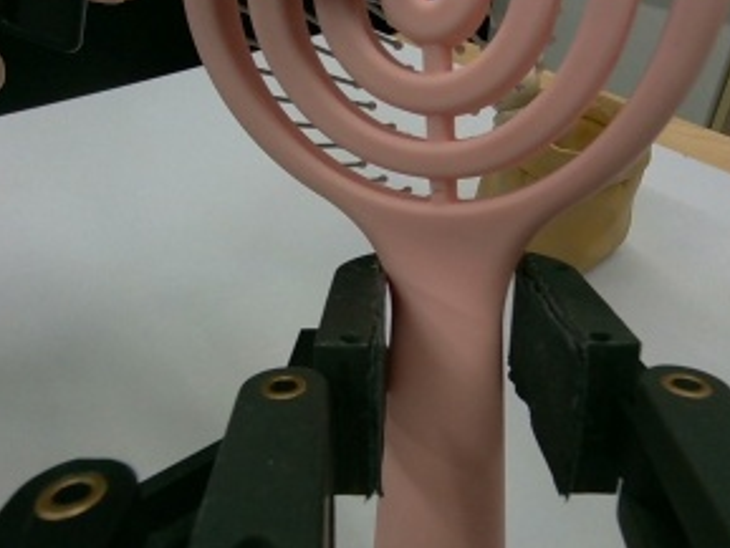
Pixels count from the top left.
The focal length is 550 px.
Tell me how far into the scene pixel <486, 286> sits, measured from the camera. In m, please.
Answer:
0.085 meters
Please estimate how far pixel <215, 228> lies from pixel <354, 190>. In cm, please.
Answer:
27.3 centimeters
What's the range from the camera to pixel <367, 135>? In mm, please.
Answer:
78 millimeters
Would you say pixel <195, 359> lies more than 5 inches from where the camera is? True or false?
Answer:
true
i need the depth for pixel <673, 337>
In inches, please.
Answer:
9.9 inches
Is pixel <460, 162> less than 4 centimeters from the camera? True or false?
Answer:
false
